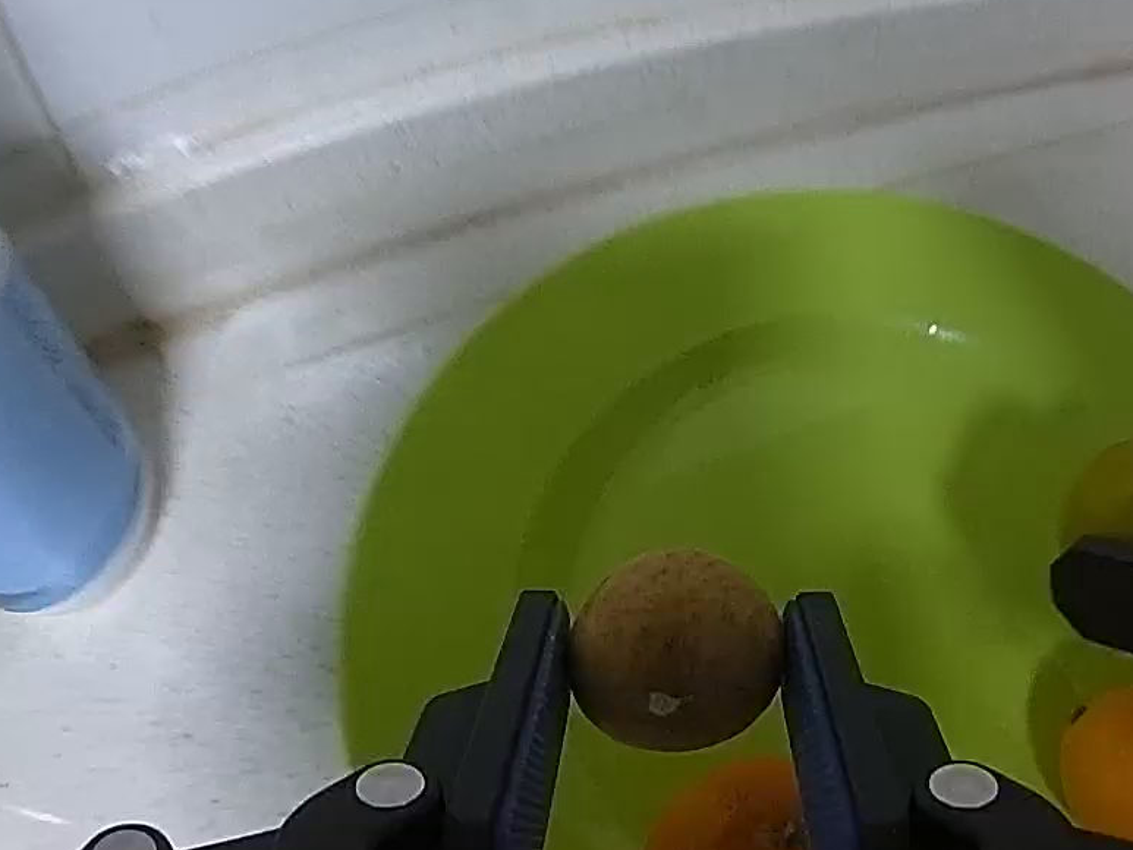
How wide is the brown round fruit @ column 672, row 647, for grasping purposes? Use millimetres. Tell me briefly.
27mm wide.
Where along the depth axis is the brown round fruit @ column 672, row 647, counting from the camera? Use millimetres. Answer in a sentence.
I'd say 106mm.
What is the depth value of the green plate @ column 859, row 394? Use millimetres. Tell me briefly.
213mm from the camera.
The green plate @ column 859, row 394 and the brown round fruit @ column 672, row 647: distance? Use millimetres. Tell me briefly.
120mm
